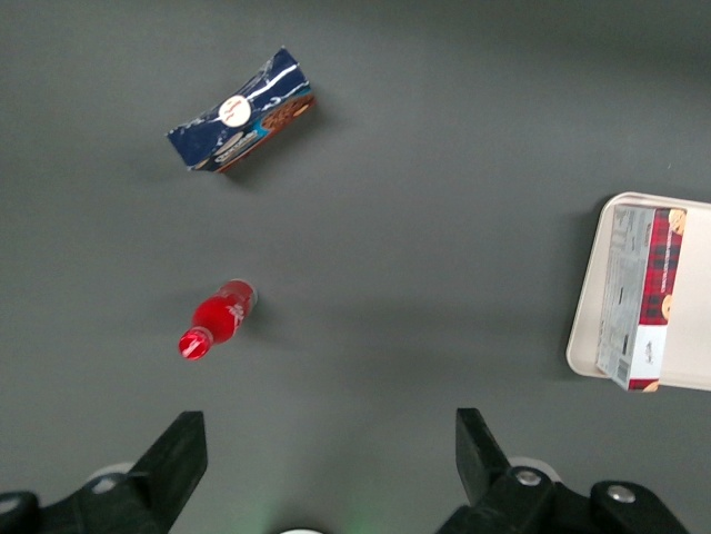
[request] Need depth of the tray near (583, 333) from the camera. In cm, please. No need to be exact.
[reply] 59 cm, roughly.
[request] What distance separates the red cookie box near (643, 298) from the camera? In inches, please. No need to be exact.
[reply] 20 in from the camera.
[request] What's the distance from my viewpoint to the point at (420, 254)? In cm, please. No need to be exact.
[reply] 58 cm from the camera.
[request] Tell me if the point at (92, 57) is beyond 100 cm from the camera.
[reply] no
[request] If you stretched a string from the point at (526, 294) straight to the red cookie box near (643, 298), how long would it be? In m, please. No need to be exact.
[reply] Best guess: 0.14 m.
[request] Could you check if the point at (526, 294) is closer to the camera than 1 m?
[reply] yes
